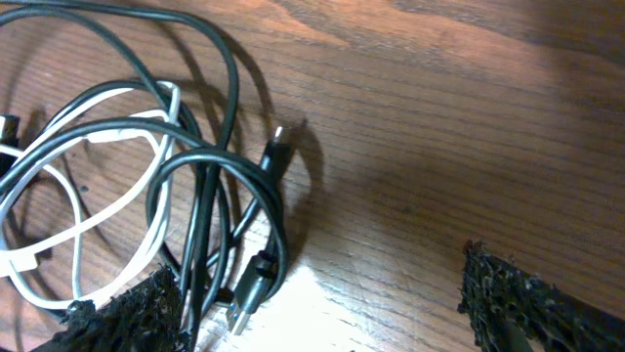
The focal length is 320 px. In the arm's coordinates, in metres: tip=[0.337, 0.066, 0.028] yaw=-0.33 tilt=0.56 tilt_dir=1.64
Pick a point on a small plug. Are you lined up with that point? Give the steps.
Small plug: pixel (257, 279)
Spot straight below the gripper: (331, 265)
Gap right in the picture: about -0.025 m
Gap up in the picture: about -0.003 m
Picture right, in the arm's axes = (cos(yaw), sin(yaw)) = (cos(-0.33), sin(-0.33)) = (0.946, -0.324)
Picture up, in the arm's axes = (-sin(yaw), cos(yaw)) = (0.324, 0.946)
Move = gap right * picture right + gap up * picture up = -0.025 * (0.946, -0.324) + (-0.003) * (0.324, 0.946) = (-0.025, 0.005) m
Target = tip + move = (0.337, 0.066) + (-0.025, 0.005) = (0.312, 0.071) m
Distance to move = sqrt((-0.025)^2 + 0.005^2) = 0.025 m
Lined up (within 0.02 m)? 0.025 >= 0.02, so no
